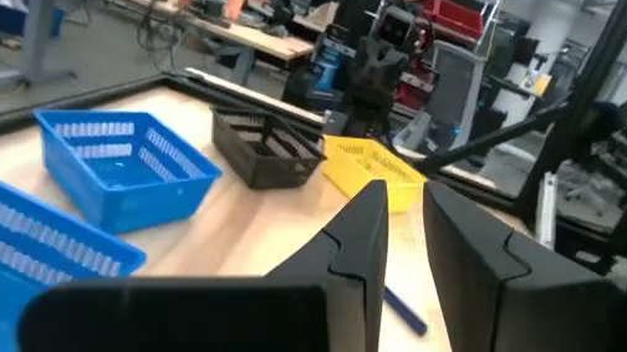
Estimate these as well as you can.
[request] Advance the TCP 17 inches along its approach direction: would it remain short of the small blue bin seen at (x=116, y=171)? True or false?
[reply] False
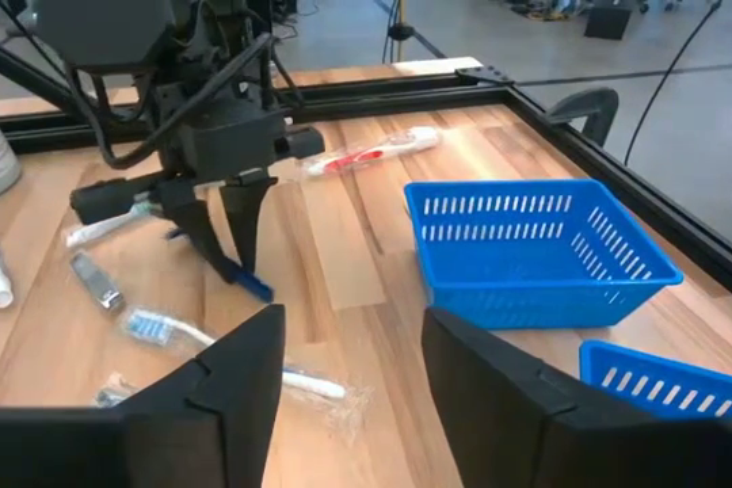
[request] Advance the TCP 20 inches along its approach direction: would it remain short of the blue slotted plastic bin seen at (x=540, y=259)? True or false?
[reply] False
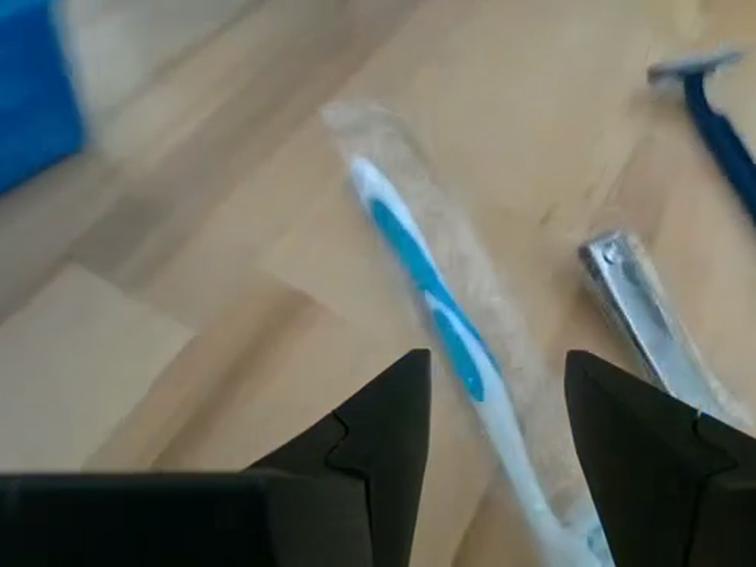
[request] Advance the TCP 3.7 inches along its approach direction: would it remain short of the small blue bin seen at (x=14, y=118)? True or false?
[reply] False
